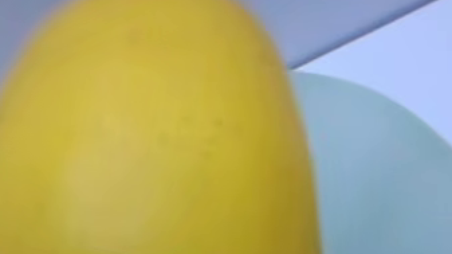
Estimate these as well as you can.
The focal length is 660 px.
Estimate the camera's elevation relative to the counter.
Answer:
It's 21.2 cm up.
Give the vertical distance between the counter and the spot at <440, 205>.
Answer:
Its height is 5.0 cm.
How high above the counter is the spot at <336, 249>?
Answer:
Its height is 2.2 cm.
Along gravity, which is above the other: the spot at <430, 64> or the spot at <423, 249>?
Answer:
The spot at <423, 249> is higher.
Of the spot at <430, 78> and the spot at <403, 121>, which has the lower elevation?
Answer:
It's the spot at <430, 78>.
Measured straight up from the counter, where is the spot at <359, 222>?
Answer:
Its height is 3.4 cm.
